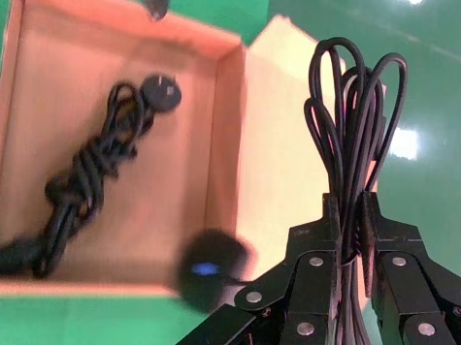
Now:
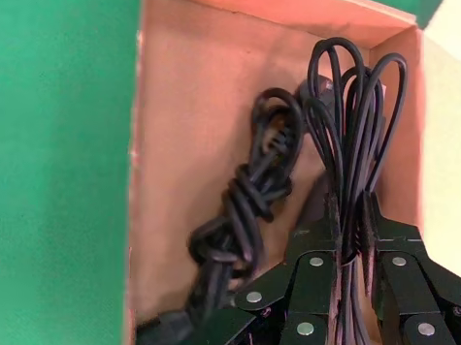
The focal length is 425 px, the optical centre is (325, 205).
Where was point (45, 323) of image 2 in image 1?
out of view
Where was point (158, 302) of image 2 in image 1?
[13, 231]
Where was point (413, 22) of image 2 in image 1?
[240, 43]
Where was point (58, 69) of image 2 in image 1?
out of view
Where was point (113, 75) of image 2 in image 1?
out of view
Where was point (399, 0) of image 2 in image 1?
[245, 27]
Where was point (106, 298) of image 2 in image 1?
out of view
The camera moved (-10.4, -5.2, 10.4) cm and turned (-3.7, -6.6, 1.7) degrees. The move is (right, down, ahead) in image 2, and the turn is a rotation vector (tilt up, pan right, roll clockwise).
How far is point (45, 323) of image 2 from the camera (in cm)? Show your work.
Same point in image 1: out of view, so can't triangulate
Depth ≈ 22.8 cm
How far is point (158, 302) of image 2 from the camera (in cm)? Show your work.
Same point in image 1: (13, 231)
Lens distortion: too large to triangulate
Depth ≈ 25.3 cm
